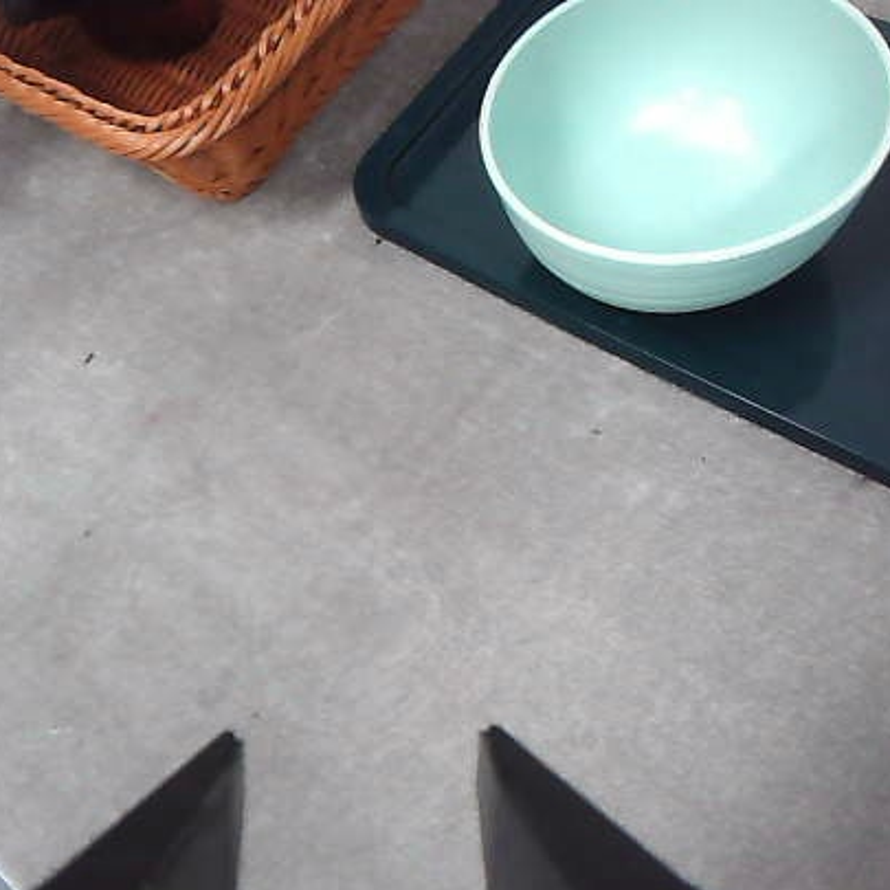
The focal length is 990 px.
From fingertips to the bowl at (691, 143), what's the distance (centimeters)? Roughly 30.9 centimeters
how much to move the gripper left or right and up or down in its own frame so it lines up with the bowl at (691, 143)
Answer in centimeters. Right: 11.9 centimeters and up: 7.0 centimeters
